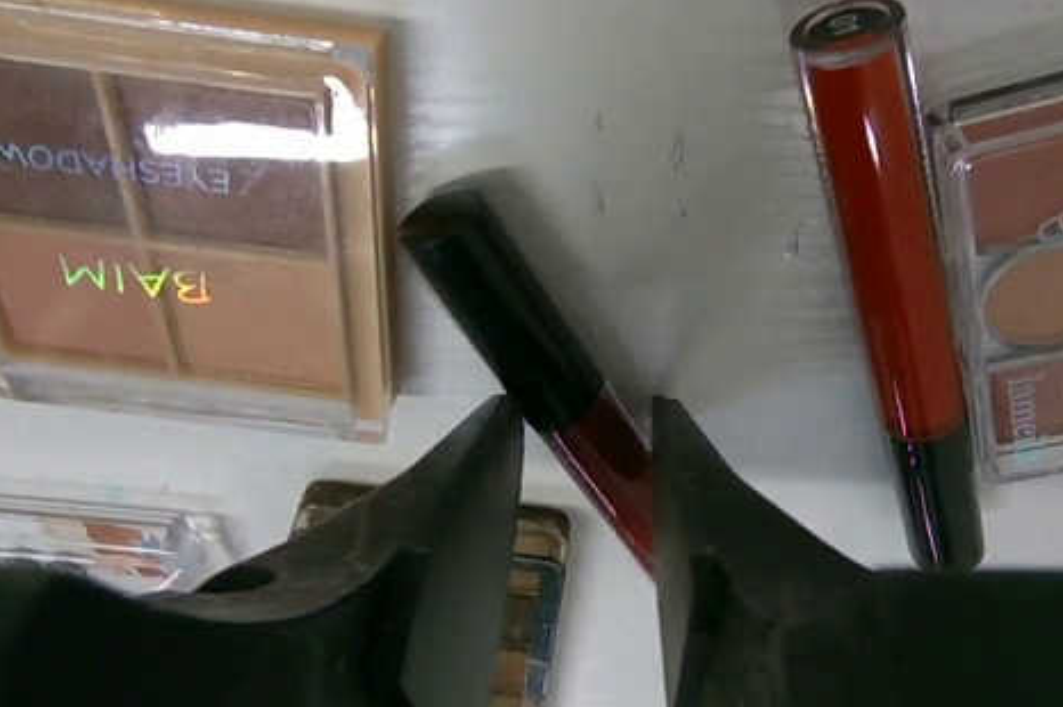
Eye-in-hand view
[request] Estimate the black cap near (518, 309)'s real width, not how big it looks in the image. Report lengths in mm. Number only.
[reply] 12
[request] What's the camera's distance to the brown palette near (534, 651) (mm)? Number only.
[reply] 192
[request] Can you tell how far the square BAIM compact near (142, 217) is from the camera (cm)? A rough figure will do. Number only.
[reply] 12
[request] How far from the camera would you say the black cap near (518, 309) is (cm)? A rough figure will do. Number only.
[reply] 13
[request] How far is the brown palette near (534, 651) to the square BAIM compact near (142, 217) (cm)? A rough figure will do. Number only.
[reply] 12
